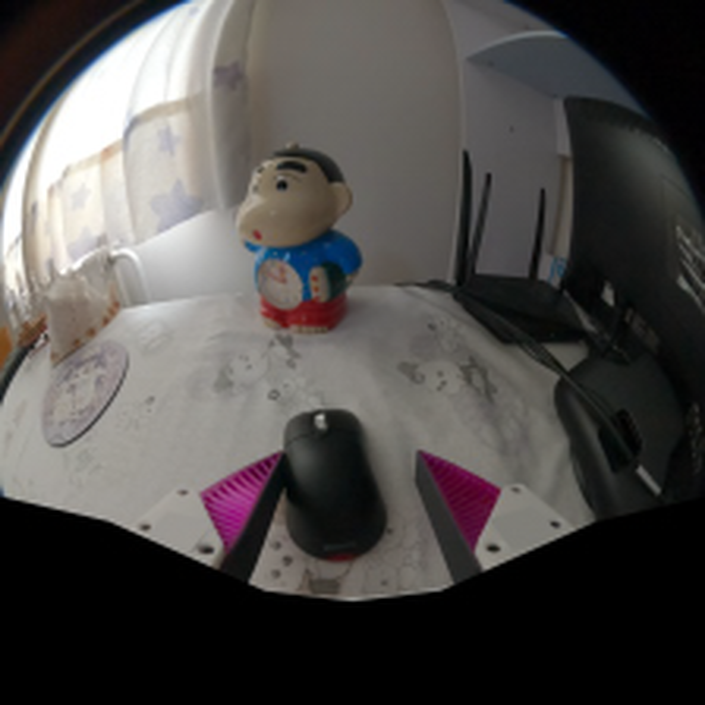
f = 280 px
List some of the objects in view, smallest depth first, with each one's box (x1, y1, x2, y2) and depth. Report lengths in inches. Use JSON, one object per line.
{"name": "black computer mouse", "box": [283, 409, 387, 560], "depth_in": 6.0}
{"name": "cartoon boy figurine", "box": [236, 145, 362, 334], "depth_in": 11.2}

